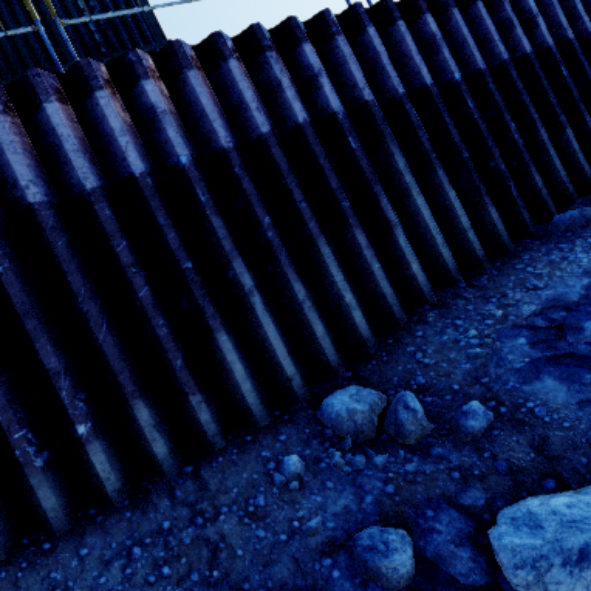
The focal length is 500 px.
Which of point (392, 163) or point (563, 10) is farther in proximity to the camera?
point (563, 10)

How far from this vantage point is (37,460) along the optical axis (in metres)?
3.94

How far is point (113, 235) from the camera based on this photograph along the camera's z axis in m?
4.68

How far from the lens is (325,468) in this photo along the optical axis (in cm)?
410

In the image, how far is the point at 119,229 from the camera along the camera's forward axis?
4.74 m

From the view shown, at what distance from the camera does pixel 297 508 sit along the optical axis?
3.78 m

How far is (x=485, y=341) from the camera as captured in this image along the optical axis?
16.0 ft

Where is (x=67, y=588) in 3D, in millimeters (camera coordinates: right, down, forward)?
(-1709, 2194, 3391)

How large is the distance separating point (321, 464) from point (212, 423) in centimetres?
112

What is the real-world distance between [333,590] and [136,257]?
3.36 meters

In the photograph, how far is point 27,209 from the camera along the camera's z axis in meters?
4.49

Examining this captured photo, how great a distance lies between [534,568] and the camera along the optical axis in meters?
2.58

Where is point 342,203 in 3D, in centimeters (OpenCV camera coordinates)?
(51, -100, 578)

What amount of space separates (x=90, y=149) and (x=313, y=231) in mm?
2399

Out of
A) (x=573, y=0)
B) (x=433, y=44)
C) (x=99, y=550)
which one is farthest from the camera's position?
(x=573, y=0)

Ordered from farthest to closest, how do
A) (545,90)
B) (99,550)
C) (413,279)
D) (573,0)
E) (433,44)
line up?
(573,0) > (545,90) > (433,44) > (413,279) > (99,550)

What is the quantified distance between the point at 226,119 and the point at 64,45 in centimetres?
694

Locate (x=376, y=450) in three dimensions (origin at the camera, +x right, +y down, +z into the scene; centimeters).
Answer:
(69, 134, 415)

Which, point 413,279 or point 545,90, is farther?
point 545,90

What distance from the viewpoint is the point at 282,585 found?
3251mm

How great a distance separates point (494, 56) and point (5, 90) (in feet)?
20.5

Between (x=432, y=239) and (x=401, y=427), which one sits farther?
(x=432, y=239)

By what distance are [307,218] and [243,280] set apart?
3.46 feet
